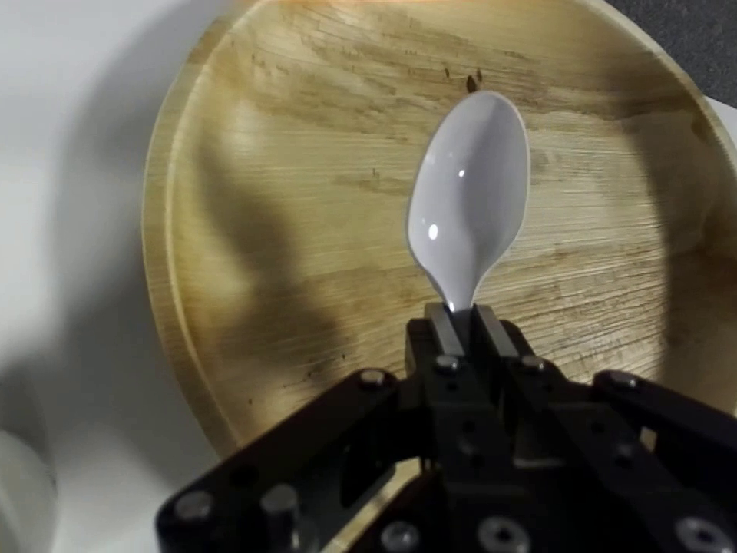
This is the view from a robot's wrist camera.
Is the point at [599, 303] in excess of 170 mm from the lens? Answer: Yep.
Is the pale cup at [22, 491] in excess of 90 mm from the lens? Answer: Yep.
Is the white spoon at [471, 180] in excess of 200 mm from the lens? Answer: Nope.
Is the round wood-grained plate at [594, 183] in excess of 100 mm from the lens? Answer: Yep.
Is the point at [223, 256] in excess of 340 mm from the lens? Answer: Nope.
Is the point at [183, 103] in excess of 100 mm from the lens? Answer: Yep.
